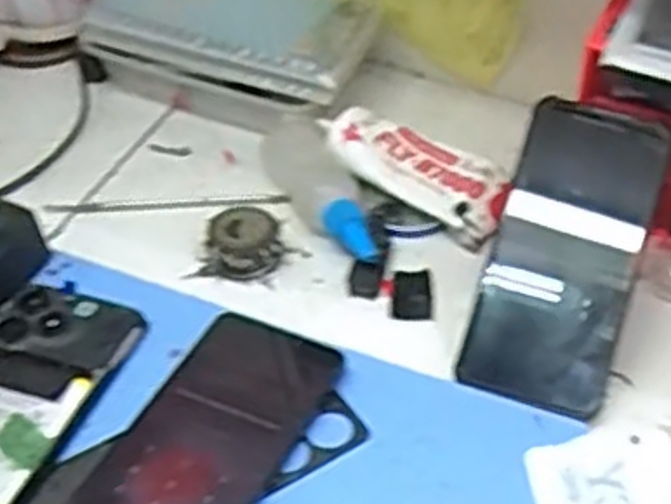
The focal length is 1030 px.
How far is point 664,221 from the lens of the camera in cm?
58.0

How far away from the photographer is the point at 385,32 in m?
0.683

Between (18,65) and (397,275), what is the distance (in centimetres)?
32.4

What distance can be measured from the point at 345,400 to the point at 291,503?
0.062 meters

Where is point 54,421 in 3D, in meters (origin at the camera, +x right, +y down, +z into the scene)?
(-0.133, 0.083, 0.512)

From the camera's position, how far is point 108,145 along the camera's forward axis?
68.3 centimetres

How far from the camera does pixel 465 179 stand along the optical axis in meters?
0.616

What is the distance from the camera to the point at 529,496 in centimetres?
46.7

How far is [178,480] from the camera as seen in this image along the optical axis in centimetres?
48.1

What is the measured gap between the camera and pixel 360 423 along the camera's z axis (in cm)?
50.6

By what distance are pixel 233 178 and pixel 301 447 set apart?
0.216 m

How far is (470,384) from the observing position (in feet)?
1.706

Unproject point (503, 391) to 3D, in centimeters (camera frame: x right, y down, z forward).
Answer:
(8.5, 7.1, 51.4)

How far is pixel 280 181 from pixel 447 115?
5.54 inches

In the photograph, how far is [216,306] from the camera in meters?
0.578

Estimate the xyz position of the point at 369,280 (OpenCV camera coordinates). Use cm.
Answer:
(2.0, 1.7, 58.3)

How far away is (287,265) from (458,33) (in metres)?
0.198
